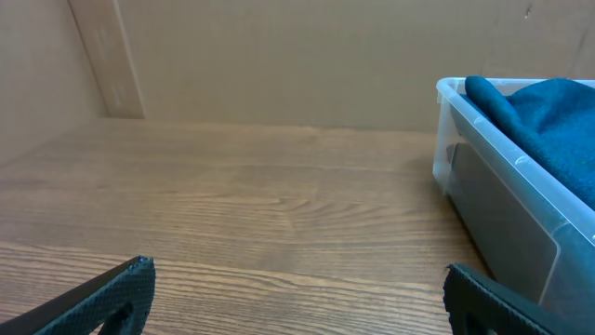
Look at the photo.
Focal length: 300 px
what's the forward distance to the whole teal towel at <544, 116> from the fingertips along the tool axis
I need it in m. Answer in JSON.
Answer: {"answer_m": 0.239}
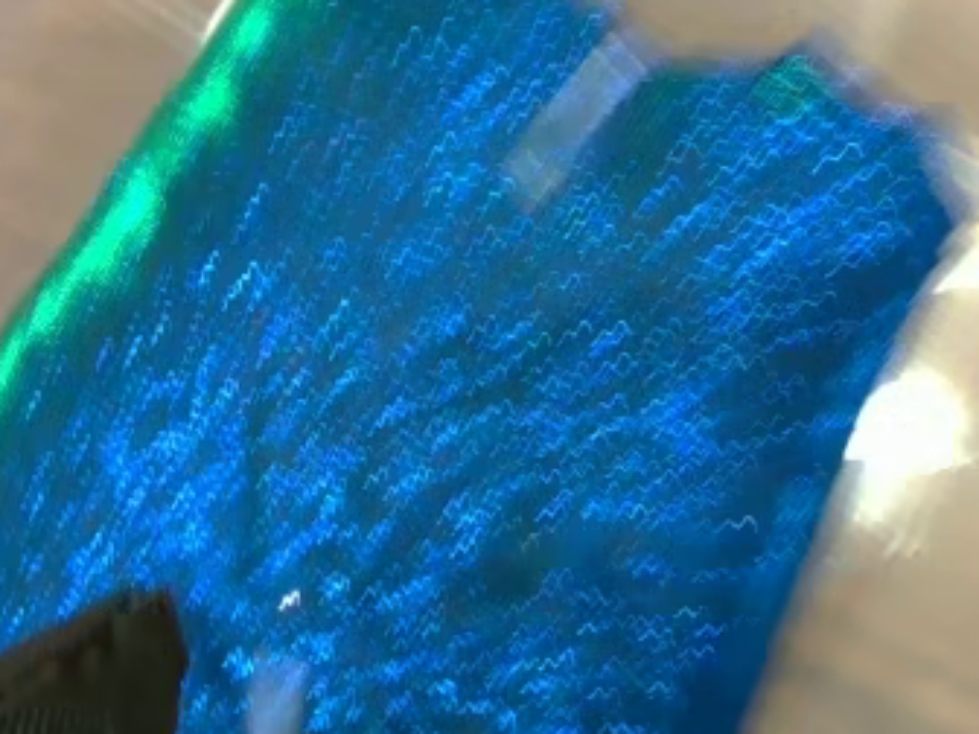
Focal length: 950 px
what's the forward distance to the sparkly blue cloth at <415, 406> from the fingertips along the tool axis
I need it in m. Answer in JSON.
Answer: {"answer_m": 0.122}
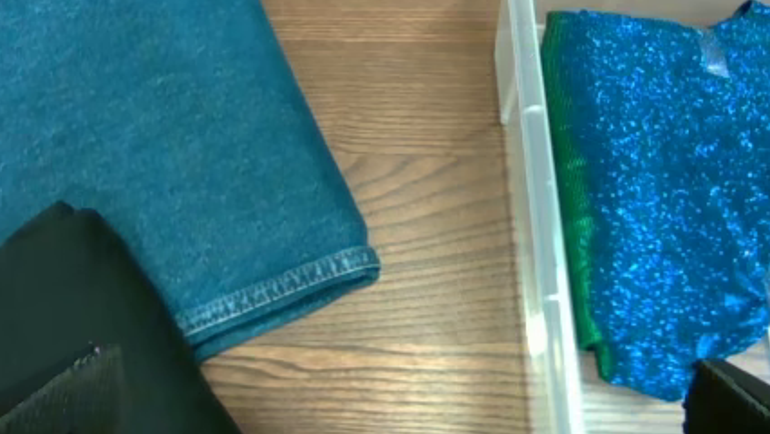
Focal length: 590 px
what's the forward distance to the sparkly blue cloth at <754, 232> from the fingertips along the tool axis
I need it in m. Answer in JSON.
Answer: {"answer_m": 0.210}
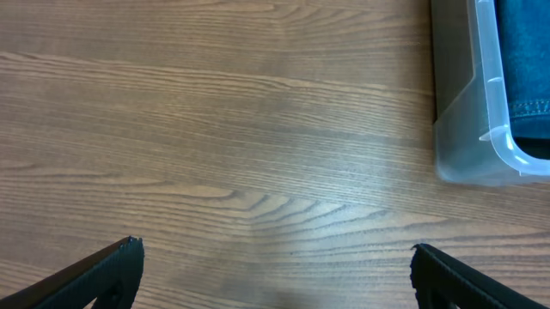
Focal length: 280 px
what's the forward distance to the blue denim cloth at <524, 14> from the fingertips along the tool axis
I need it in m. Answer in JSON.
Answer: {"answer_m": 0.195}
